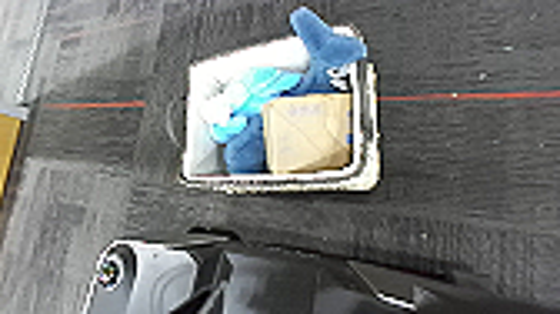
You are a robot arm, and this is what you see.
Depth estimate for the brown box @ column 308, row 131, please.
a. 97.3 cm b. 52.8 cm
b. 52.8 cm
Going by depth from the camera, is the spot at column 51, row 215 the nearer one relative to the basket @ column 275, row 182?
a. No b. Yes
a. No
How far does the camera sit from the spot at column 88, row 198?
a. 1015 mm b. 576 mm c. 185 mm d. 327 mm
a. 1015 mm
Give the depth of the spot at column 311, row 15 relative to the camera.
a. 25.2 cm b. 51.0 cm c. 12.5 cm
b. 51.0 cm
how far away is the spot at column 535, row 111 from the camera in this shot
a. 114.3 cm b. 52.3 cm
b. 52.3 cm
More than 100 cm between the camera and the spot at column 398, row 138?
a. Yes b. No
b. No
